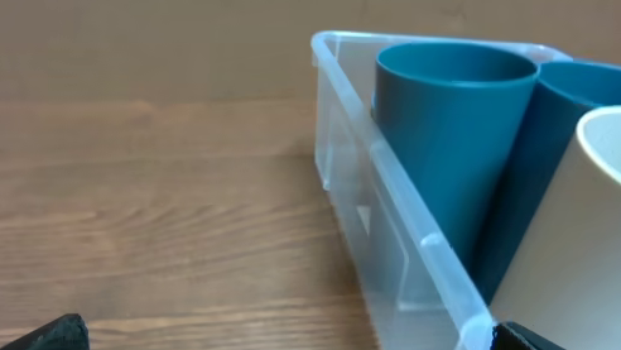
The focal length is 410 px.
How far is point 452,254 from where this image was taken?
16.8cm

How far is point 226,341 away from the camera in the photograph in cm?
27.0

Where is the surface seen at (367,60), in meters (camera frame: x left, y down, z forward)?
(-0.061, -0.123, 0.448)

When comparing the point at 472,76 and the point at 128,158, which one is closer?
the point at 472,76

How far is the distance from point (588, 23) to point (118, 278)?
753 mm

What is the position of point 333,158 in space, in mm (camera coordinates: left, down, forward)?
(-21, -15, 386)

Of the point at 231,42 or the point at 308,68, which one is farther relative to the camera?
the point at 308,68

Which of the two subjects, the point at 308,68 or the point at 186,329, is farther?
the point at 308,68

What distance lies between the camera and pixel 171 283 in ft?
1.00

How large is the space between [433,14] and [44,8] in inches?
19.96

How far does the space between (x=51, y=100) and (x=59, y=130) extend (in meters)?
0.09

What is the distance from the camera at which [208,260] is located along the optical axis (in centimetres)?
33.0

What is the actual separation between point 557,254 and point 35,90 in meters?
0.60

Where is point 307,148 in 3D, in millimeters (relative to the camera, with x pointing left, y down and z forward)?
(4, -32, 501)

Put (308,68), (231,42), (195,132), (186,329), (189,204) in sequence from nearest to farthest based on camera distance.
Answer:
(186,329), (189,204), (195,132), (231,42), (308,68)

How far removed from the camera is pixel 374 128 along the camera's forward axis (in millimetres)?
262

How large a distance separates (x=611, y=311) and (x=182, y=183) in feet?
1.17

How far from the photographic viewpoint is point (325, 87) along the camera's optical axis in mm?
391

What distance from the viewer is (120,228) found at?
1.145 feet

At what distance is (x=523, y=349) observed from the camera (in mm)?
83

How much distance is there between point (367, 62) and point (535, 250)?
30.3 cm

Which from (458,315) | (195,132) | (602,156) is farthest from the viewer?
(195,132)

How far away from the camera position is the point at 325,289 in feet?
1.05
